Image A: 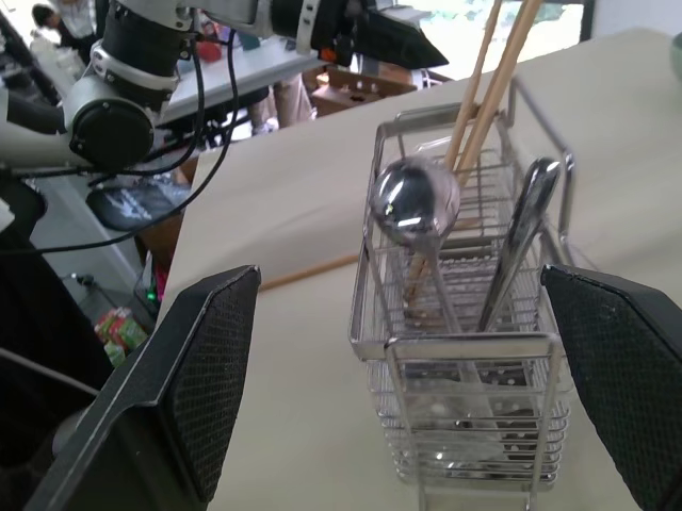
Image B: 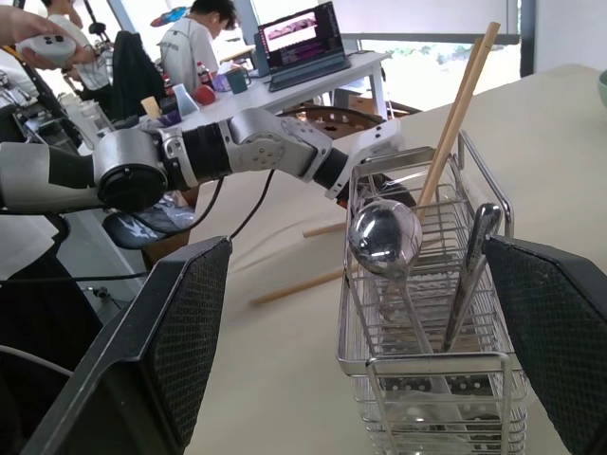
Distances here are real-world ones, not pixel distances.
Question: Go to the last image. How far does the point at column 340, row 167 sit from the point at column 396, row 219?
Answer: The estimated distance from the point at column 340, row 167 to the point at column 396, row 219 is 0.216 metres.

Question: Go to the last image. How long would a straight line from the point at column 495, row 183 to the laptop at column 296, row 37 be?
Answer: Taking depth into account, the point at column 495, row 183 and the laptop at column 296, row 37 are 1.493 metres apart.

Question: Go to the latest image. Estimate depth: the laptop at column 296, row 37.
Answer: Seen from the camera, the laptop at column 296, row 37 lies at a depth of 1.473 metres.

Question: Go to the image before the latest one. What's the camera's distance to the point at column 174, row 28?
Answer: From where the picture was taken, the point at column 174, row 28 is about 0.311 metres away.

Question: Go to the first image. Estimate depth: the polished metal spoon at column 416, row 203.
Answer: The estimated depth of the polished metal spoon at column 416, row 203 from the camera is 0.197 metres.

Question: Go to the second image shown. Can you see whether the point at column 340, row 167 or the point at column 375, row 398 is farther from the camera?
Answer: Out of the point at column 340, row 167 and the point at column 375, row 398, the one further from the camera is the point at column 340, row 167.

